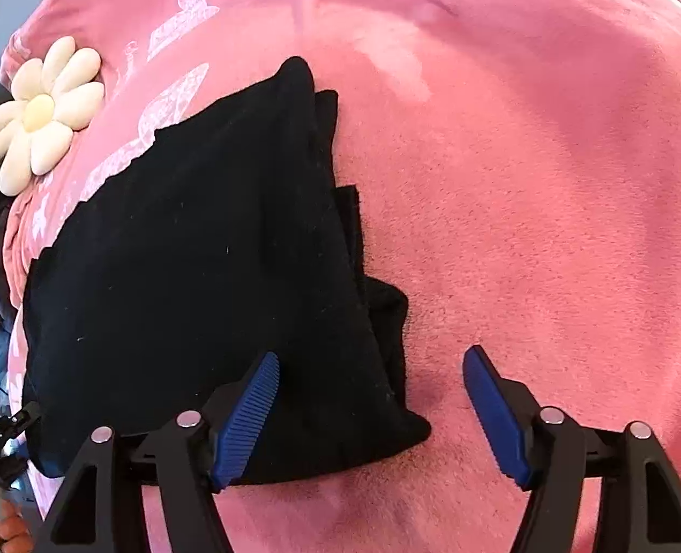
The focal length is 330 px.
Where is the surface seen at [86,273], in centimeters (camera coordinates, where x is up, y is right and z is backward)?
(0.0, -19.3, -19.5)

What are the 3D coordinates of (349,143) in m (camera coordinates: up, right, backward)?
(0.078, 0.004, -0.182)

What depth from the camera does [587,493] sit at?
8.7cm

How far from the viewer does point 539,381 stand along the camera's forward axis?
111 millimetres

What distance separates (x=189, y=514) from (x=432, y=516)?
0.101 m

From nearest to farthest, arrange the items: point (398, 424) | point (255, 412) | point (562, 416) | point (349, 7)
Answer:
point (562, 416) < point (255, 412) < point (398, 424) < point (349, 7)

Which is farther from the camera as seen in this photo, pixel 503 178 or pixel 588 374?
pixel 503 178

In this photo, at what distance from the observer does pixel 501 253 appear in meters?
0.135

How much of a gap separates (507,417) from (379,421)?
0.051 meters

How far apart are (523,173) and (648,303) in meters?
0.093

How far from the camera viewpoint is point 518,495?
3.82 inches

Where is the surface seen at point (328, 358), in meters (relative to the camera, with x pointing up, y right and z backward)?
(-0.031, -0.005, -0.122)

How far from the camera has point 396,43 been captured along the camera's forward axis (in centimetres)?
22.5

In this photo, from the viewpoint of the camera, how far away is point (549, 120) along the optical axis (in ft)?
0.500

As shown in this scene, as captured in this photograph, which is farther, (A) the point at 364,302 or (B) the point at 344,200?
(B) the point at 344,200

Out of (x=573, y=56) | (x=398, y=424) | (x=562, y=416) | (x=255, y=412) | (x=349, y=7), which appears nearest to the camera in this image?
(x=562, y=416)

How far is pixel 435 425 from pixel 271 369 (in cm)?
6.6

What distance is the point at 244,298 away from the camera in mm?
143

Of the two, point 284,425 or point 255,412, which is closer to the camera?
point 255,412

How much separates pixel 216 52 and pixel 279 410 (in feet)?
1.330

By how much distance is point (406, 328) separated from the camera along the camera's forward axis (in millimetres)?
134

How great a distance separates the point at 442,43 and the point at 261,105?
0.524 ft

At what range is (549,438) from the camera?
6.2 centimetres
